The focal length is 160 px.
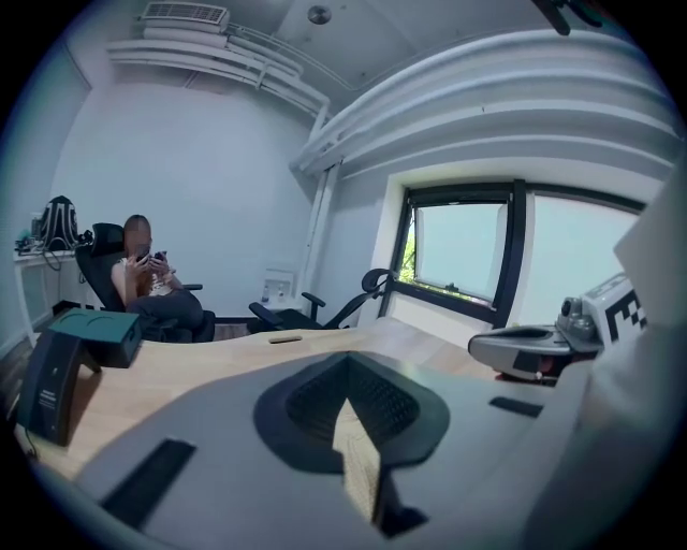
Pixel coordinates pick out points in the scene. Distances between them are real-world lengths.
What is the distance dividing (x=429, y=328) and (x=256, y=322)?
4.276ft

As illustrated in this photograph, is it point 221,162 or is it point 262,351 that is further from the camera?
point 221,162

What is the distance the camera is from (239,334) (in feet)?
5.004

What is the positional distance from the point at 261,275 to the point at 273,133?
5.497 ft

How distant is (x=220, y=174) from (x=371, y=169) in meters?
1.511

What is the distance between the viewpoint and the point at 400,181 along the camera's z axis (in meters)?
1.237

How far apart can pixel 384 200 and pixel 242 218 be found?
1421 millimetres

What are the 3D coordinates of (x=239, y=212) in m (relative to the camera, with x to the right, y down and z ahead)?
(-1.090, -0.633, 1.456)

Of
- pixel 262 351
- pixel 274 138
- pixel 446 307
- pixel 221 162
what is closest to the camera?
pixel 262 351

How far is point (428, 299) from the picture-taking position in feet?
3.750

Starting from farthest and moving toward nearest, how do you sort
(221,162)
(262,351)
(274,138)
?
(274,138)
(221,162)
(262,351)

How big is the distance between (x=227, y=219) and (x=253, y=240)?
35.3 cm

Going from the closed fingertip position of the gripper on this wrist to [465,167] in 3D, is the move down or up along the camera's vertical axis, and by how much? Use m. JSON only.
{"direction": "up", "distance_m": 0.726}

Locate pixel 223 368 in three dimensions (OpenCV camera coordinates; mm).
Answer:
(-284, 226, 294)

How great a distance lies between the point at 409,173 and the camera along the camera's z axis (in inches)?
42.41

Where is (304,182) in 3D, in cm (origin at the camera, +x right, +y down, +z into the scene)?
(-49.9, -112.8, 182.1)

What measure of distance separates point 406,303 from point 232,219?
1.872m

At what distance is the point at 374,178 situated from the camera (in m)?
1.334

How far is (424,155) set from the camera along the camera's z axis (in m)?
0.955

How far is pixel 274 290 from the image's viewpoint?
1.562m

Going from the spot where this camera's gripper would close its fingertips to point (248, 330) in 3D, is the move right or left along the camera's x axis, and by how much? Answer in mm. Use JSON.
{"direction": "left", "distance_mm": 683}

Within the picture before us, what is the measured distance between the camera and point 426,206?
4.050ft

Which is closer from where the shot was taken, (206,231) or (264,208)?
(206,231)

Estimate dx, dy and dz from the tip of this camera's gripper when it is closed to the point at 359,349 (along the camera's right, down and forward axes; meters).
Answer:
(0.043, 0.217, 0.425)

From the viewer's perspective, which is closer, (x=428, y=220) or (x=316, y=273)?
(x=428, y=220)

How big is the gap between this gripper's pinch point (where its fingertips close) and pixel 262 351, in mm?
420

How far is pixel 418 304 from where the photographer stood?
124.5 cm
